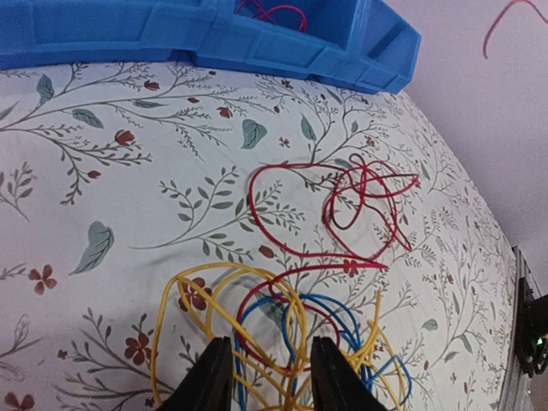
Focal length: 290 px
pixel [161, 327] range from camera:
109 mm
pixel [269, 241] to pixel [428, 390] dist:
163 mm
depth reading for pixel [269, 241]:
162 mm
